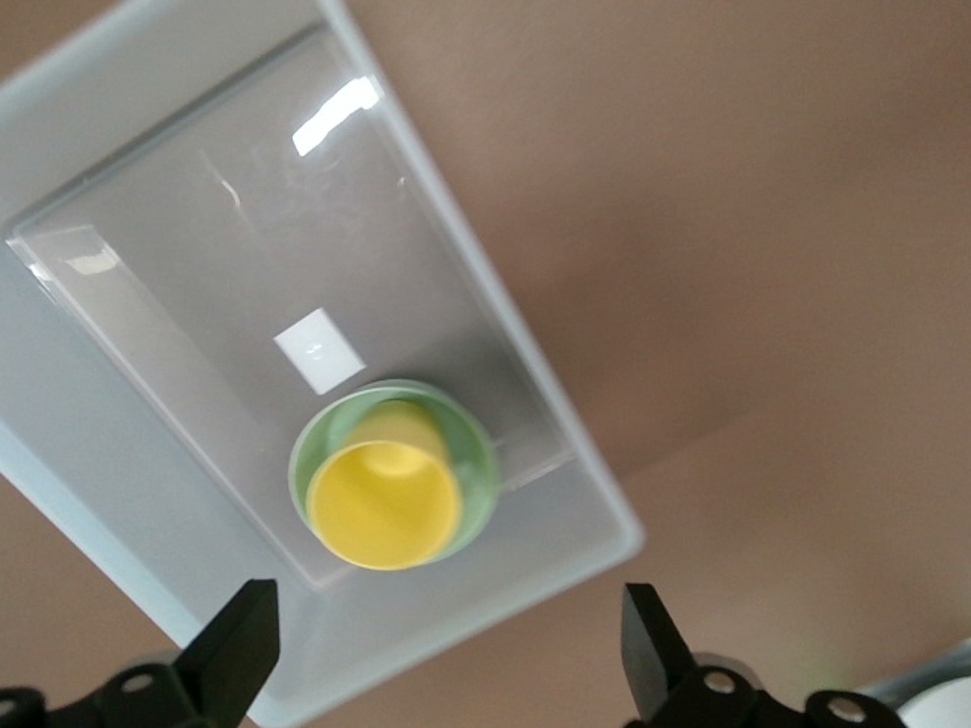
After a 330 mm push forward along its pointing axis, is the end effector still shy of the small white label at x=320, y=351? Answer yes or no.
No.

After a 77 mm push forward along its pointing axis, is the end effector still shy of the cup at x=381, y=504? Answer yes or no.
Yes.

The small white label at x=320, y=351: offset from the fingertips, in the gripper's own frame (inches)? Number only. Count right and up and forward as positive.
(-3.7, 2.2, 7.9)

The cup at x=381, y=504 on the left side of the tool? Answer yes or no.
Yes.

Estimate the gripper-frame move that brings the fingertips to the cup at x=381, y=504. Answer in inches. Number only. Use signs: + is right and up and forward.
(-2.0, -1.1, 6.5)

